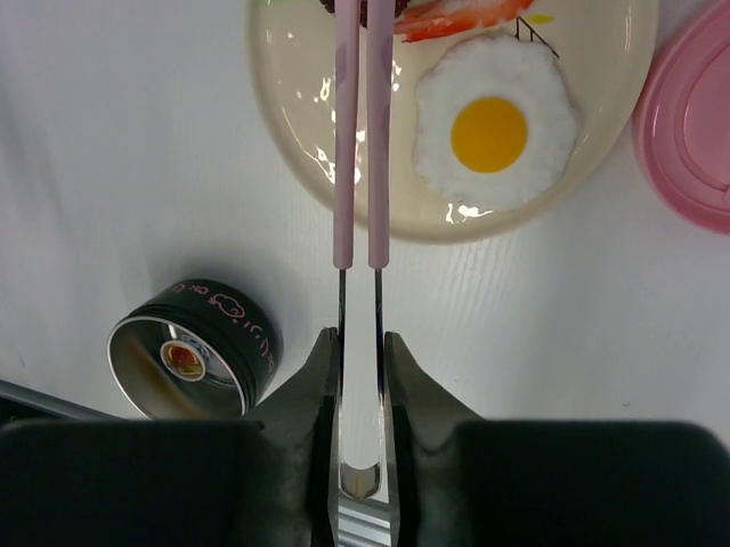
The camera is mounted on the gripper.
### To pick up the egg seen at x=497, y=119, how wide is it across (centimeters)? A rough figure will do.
8 centimeters.

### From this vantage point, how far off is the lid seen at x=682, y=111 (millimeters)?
220 millimeters.

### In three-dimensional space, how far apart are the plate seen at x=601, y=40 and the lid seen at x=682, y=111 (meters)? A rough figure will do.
0.05 meters.

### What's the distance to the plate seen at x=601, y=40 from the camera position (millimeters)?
214 millimeters.

